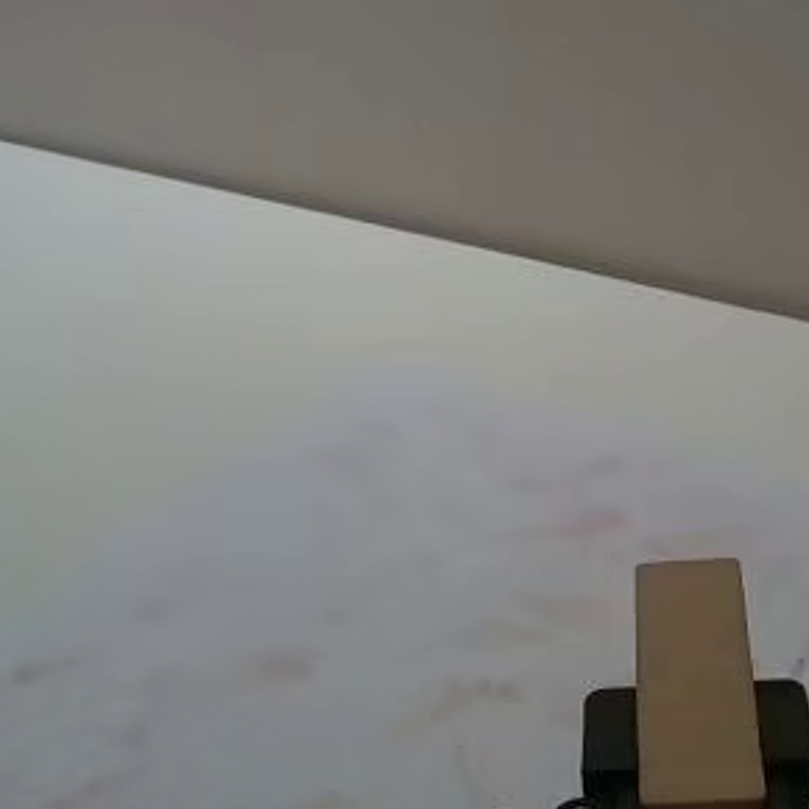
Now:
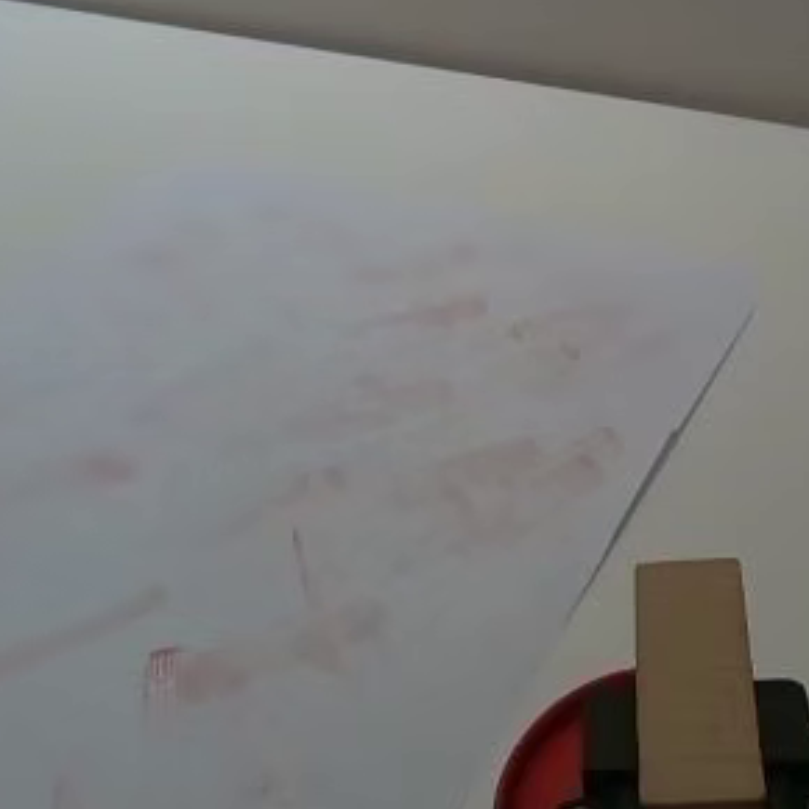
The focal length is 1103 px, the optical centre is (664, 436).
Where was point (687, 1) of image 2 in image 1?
[805, 226]
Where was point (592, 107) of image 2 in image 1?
[711, 314]
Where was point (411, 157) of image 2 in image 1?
[546, 359]
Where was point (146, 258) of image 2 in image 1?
[311, 452]
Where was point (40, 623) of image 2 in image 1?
out of view
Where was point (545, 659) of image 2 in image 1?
out of view
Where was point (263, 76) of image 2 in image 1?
[408, 269]
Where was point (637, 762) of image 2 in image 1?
on the gripper
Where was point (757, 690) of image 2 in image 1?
on the gripper
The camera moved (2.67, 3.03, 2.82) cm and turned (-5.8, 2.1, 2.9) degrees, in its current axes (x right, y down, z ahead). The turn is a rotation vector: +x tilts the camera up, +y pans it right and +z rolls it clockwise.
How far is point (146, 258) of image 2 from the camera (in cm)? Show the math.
Same point in image 1: (311, 452)
Lens distortion: small
With the camera's turn undone = (311, 452) rotated by (5.8, -2.1, -2.9) degrees = (263, 359)
Disparity in x = 263 - 146 = 117 px
Pixels from centre = 263 - 664 = -401 px
Depth = (focal length * move right - pixels from centre * move ahead) / disparity = (1103 * 2.67 - (-401) * 2.82) / 117 = (2945.01 - (-1130.82)) / 117 = 4075.83 / 117 = 34.8 cm
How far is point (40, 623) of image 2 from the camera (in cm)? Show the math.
Same point in image 1: out of view, so can't triangulate
Depth by eye: about 23.6 cm
